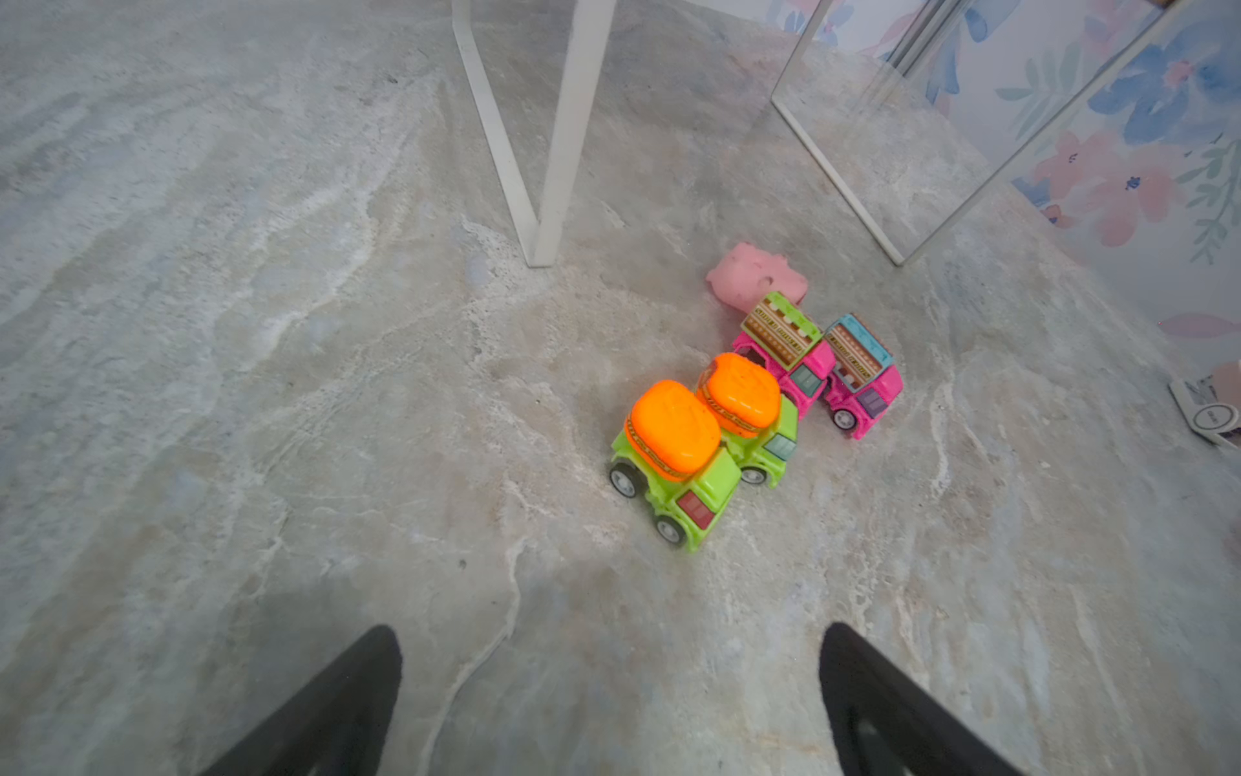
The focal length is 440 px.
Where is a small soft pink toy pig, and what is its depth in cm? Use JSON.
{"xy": [752, 273], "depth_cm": 21.9}
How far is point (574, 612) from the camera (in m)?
0.138
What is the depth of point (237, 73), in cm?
20.5
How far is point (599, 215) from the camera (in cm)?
24.2
